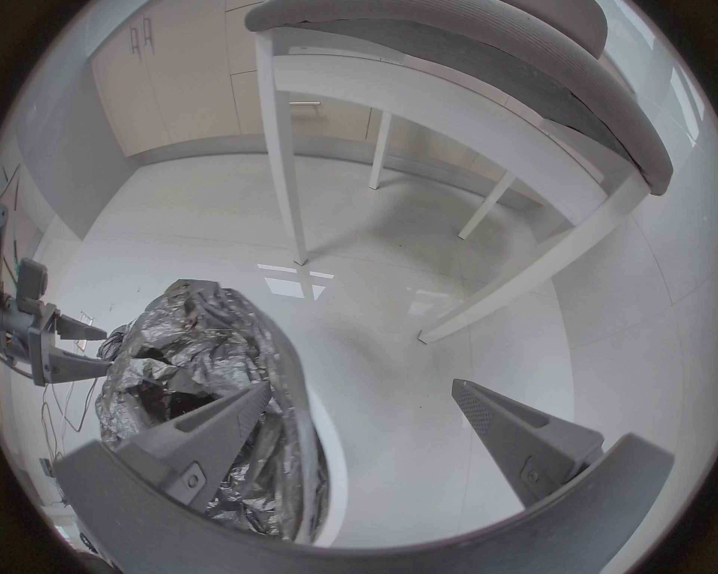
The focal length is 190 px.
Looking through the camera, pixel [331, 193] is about 57.4 centimetres away.
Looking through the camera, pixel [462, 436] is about 32.0 centimetres away.
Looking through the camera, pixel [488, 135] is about 9.8 centimetres away.
